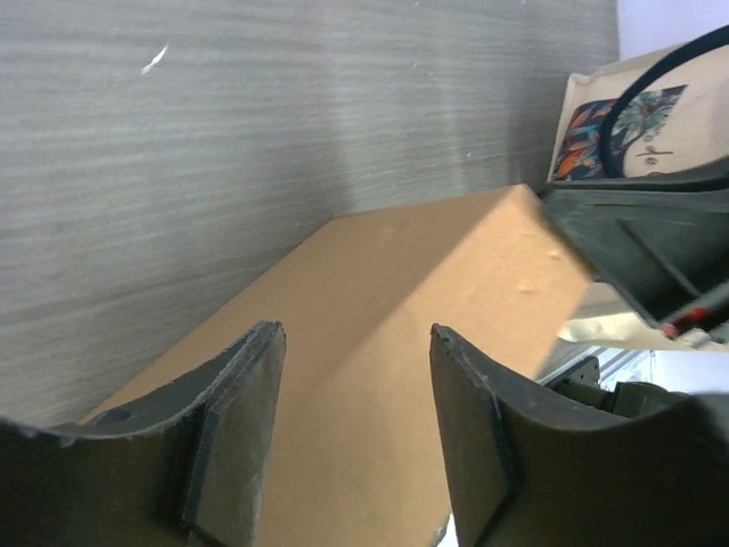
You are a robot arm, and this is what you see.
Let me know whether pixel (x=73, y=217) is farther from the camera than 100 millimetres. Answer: yep
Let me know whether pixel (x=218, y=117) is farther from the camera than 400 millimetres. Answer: nope
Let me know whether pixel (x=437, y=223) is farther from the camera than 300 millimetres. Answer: nope
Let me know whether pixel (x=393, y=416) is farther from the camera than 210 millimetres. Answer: nope
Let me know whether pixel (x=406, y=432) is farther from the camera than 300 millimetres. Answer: nope
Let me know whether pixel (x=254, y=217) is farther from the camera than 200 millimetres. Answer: yep
